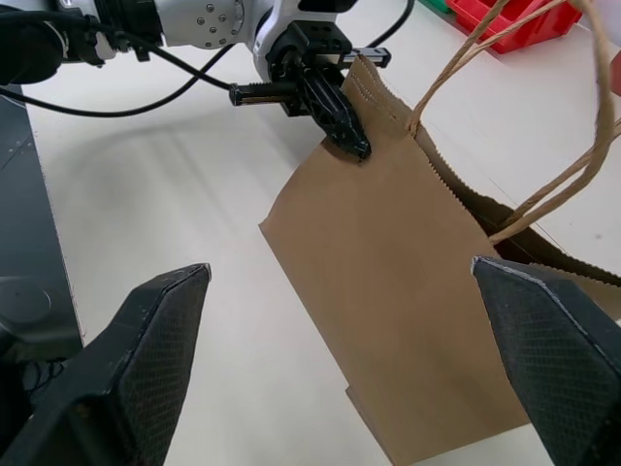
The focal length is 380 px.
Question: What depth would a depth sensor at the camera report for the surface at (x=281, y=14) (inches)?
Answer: approx. 10 inches

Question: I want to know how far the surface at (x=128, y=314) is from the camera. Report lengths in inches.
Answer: approx. 3 inches

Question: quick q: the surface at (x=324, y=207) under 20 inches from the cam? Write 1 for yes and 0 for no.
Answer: 1

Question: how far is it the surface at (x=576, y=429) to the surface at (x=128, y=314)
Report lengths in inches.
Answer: approx. 3 inches

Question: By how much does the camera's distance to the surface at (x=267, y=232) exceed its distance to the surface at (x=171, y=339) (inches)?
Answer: approx. 10 inches

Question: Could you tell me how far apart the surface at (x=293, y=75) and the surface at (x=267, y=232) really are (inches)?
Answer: approx. 5 inches

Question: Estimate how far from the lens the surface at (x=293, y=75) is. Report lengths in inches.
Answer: approx. 11 inches

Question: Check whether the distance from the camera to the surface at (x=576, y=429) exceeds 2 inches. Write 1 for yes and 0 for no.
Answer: 1

